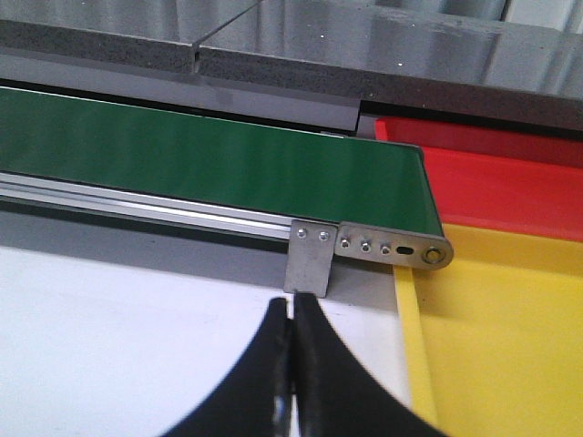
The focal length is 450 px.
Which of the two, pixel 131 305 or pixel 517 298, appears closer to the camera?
pixel 131 305

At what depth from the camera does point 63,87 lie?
649 millimetres

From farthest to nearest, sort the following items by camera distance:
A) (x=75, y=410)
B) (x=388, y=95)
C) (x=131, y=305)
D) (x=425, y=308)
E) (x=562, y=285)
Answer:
(x=388, y=95) > (x=562, y=285) > (x=425, y=308) > (x=131, y=305) > (x=75, y=410)

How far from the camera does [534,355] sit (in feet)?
1.042

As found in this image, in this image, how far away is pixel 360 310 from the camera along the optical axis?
34.1 cm

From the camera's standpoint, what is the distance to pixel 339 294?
354 millimetres

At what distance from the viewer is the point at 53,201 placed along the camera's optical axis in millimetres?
331

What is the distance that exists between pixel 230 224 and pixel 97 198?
0.099m

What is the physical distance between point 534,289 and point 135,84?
21.44 inches

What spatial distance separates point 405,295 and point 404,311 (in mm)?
15

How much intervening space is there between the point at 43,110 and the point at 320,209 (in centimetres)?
28.3

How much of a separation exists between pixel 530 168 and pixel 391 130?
18.3 centimetres

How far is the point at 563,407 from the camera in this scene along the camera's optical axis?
284 mm

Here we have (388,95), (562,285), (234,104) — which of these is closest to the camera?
(562,285)

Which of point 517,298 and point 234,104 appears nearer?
point 517,298

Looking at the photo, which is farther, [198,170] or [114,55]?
[114,55]

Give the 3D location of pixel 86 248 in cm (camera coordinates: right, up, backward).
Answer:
(-16.7, -3.4, -37.2)

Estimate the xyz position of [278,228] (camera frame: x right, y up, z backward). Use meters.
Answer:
(-0.007, -0.015, -0.322)

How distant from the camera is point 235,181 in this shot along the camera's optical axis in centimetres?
34.8

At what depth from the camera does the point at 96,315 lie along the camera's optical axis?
0.315m

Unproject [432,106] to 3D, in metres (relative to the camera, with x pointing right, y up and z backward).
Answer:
(0.183, 0.130, -0.575)

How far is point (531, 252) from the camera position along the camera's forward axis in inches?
15.53
